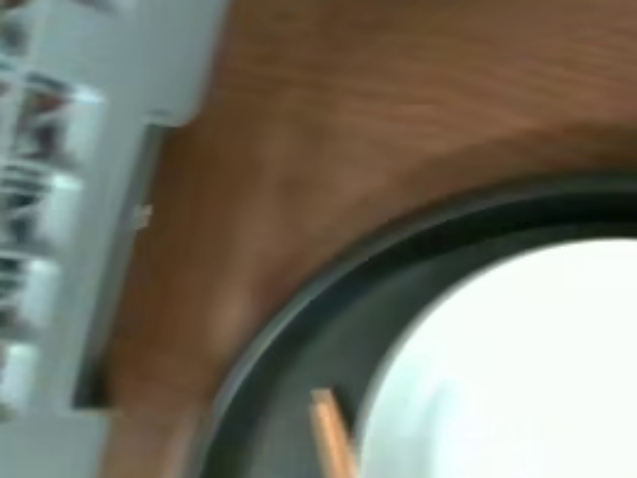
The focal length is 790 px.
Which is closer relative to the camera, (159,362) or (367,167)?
(367,167)

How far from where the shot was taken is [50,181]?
0.345m

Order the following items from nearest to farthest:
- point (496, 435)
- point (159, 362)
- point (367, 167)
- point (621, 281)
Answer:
1. point (621, 281)
2. point (496, 435)
3. point (367, 167)
4. point (159, 362)

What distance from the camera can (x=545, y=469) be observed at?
0.953 feet

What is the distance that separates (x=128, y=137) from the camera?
1.195 feet

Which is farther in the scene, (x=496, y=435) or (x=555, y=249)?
(x=496, y=435)

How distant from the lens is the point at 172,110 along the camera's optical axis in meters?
0.382

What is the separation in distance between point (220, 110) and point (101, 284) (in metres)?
0.105

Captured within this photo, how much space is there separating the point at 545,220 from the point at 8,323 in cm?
23.1

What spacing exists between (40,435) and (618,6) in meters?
0.310

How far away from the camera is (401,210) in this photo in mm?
335

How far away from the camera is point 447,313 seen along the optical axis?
0.973ft

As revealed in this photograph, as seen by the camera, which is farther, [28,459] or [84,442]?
[84,442]

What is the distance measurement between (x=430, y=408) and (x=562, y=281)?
2.74 inches

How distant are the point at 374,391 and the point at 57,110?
7.11 inches

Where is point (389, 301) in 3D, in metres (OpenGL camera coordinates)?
(0.028, -0.025, -0.328)

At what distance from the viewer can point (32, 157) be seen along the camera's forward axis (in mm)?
331

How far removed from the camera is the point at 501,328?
0.969ft

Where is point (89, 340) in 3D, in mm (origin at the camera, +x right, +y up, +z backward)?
(-115, -51, -388)

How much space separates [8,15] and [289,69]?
187 mm

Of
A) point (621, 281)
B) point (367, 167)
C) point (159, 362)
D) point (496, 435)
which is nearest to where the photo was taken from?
point (621, 281)

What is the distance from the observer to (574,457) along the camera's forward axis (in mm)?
286

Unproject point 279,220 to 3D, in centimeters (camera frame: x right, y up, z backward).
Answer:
(-1.9, 0.8, -36.5)
